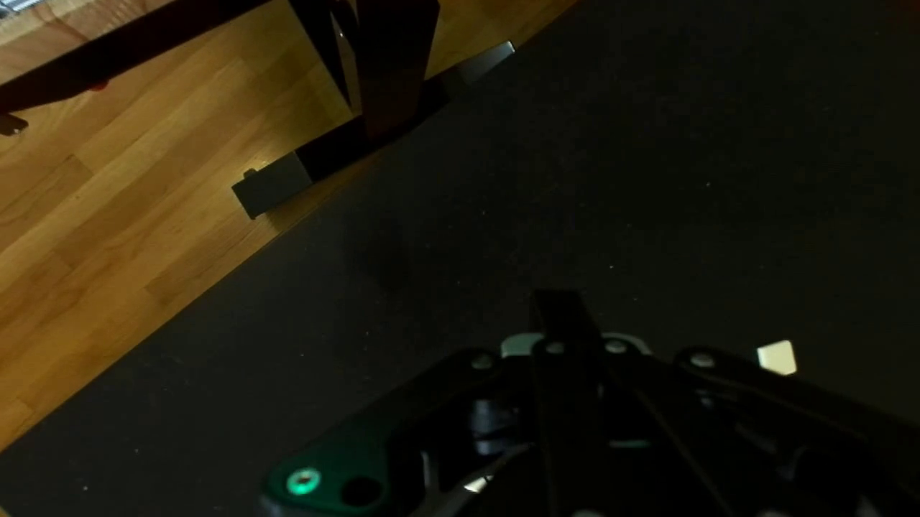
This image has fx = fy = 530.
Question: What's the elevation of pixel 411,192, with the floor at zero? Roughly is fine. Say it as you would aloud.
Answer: zero centimetres

